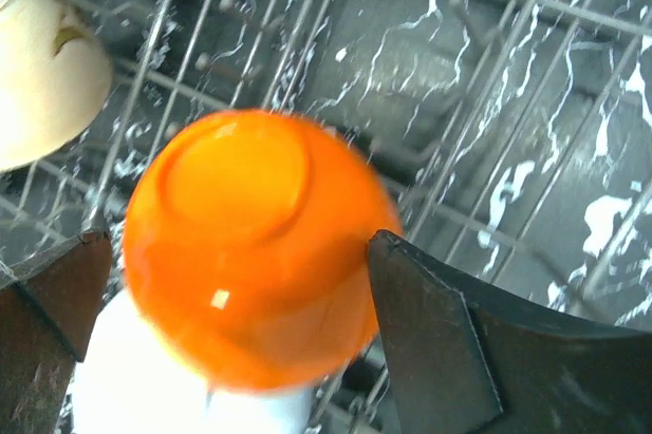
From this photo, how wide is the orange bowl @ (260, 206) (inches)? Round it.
The width across the orange bowl @ (260, 206) works out to 4 in.
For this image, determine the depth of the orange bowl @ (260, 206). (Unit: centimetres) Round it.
Measured from the camera, the orange bowl @ (260, 206) is 15 cm away.
